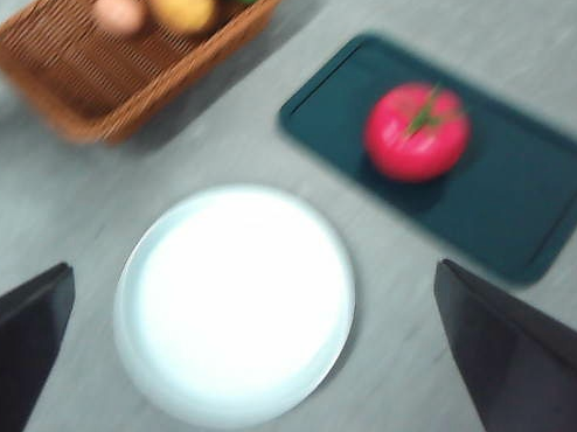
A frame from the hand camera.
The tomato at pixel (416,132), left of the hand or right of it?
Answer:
Right.
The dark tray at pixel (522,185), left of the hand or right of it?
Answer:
Right.
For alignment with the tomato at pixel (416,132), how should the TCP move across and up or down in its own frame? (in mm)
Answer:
130 millimetres to the right; 67 millimetres down.
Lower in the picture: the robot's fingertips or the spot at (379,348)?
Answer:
The spot at (379,348).
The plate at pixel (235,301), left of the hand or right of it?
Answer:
Left.
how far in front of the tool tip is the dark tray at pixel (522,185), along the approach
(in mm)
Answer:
310 millimetres.
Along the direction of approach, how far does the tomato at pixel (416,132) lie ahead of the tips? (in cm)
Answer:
29.6 centimetres.
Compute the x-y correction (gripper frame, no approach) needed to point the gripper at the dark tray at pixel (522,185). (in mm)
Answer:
232 millimetres to the right; 120 millimetres down.
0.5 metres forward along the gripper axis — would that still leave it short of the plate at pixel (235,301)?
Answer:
No.
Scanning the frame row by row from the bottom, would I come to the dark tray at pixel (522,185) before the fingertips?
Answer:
No.
